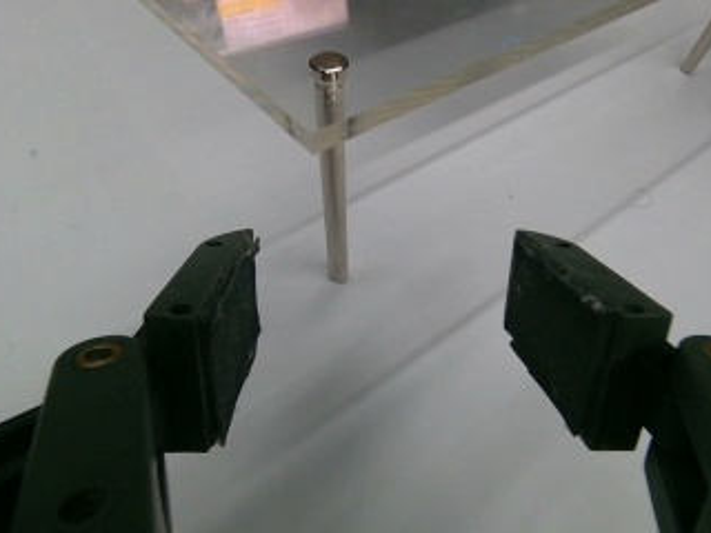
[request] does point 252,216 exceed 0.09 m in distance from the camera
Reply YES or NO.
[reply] YES
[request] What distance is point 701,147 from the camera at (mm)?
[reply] Approximately 206 mm
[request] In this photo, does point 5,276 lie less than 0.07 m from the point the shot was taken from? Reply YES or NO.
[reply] NO
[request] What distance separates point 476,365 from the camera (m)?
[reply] Approximately 0.141 m
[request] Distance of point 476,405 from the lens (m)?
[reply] Approximately 0.135 m
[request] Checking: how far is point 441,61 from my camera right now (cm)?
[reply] Approximately 20.7 cm
